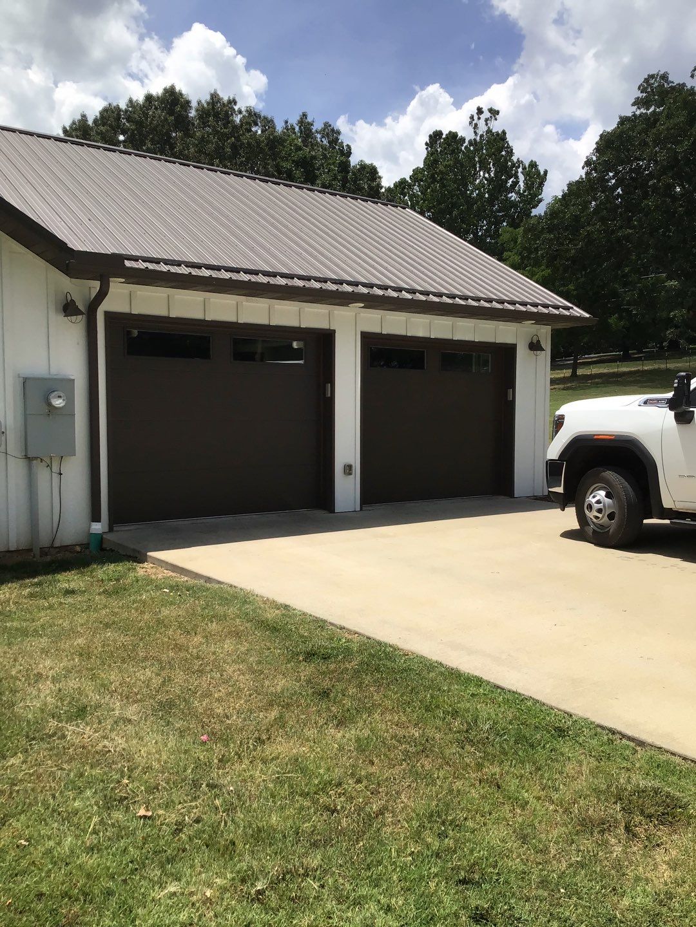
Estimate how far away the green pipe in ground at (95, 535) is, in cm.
762.5
